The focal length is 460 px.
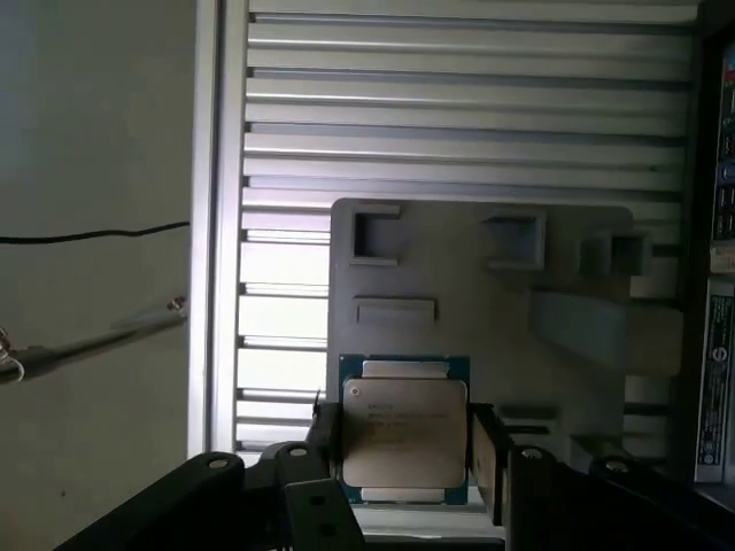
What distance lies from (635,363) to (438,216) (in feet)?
0.560

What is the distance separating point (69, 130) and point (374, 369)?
1.368 m

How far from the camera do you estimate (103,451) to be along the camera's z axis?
1219 mm

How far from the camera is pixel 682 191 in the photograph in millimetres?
325

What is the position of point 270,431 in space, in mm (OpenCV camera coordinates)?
(-74, 113, 341)

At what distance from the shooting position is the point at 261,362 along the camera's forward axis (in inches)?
13.37

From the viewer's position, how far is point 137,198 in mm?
1193

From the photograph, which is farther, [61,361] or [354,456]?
[61,361]

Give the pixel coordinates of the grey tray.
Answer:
[461,299]

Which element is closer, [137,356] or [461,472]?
[461,472]

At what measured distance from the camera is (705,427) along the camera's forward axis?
31.3 centimetres

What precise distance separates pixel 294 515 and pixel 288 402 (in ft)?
0.864

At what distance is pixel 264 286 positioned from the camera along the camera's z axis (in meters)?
0.338

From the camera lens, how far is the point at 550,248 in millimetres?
325

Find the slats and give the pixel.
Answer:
(461, 115)

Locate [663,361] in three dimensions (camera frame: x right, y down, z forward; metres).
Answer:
(0.123, 0.033, 0.188)

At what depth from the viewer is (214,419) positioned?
1.124 ft

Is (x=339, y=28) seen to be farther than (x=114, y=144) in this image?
No

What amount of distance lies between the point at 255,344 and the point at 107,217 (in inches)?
42.20
